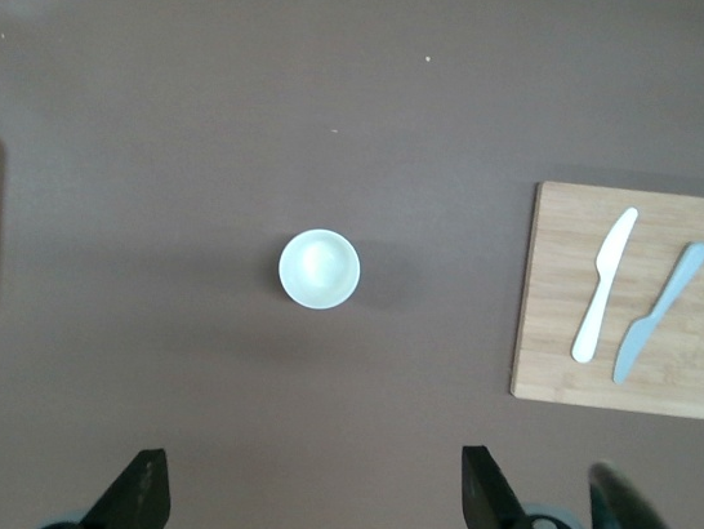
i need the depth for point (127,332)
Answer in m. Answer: 0.57
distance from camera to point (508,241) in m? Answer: 0.55
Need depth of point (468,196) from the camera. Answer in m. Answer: 0.55
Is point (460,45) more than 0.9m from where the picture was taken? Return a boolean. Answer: False
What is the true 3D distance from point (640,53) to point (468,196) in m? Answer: 0.24
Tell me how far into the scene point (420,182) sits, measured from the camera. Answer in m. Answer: 0.55
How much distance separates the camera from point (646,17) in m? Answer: 0.54
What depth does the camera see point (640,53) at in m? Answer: 0.54
